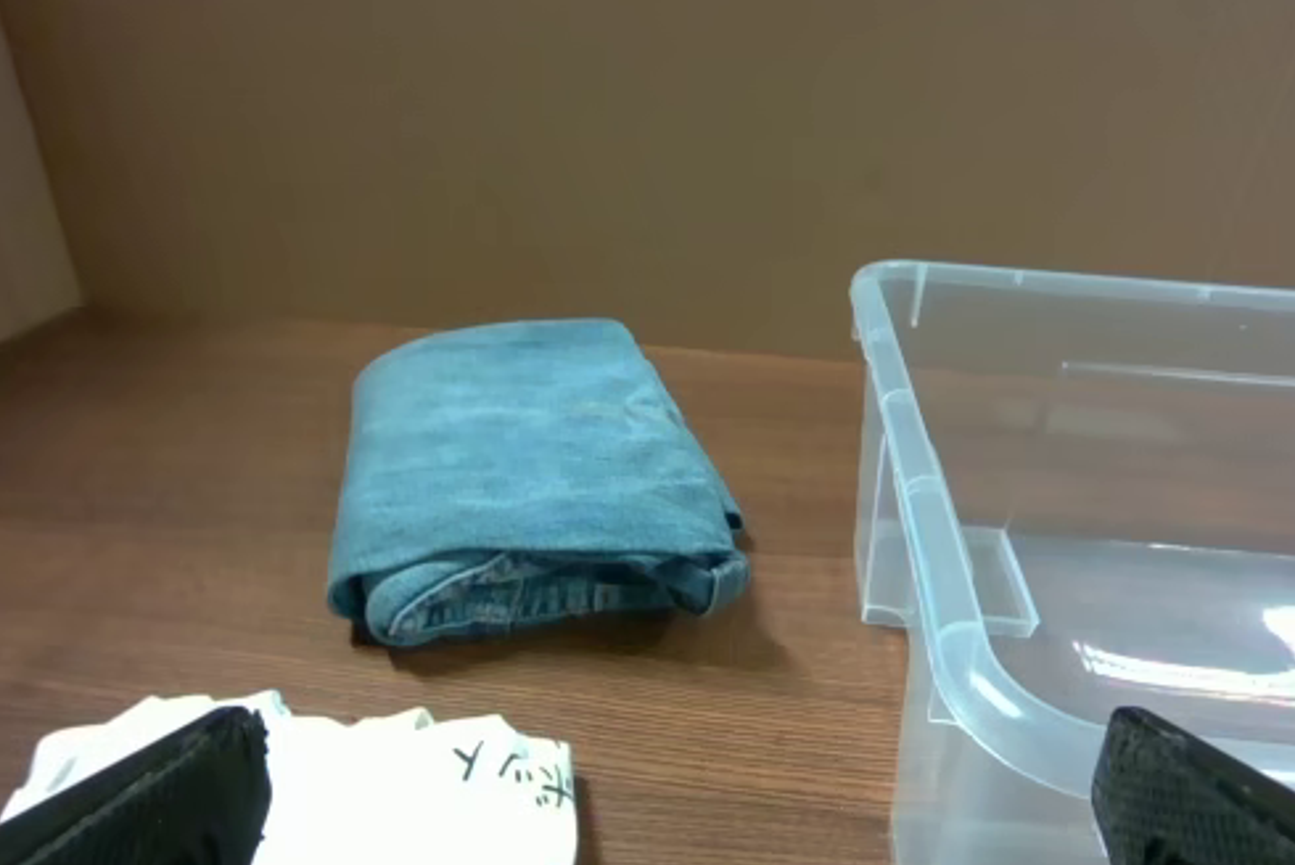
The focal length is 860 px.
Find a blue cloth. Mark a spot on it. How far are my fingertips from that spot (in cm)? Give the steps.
Where the fingertips would meet: at (681, 751), depth ≈ 9.5 cm
Blue cloth: at (537, 506), depth ≈ 35.3 cm
Forward = object depth - fingertip depth = 35.3 - 9.5 = 25.8 cm
Right of the fingertips ≈ -6.2 cm
Down from the fingertips ≈ -0.9 cm
Distance = √(forward² + right² + down²) = √(25.8² + (-6.2)² + (-0.9)²) = 26.5 cm
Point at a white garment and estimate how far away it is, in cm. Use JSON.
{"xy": [418, 826], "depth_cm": 24.3}
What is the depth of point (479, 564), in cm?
32.7
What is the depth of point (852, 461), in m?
0.494
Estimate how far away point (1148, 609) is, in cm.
38.6
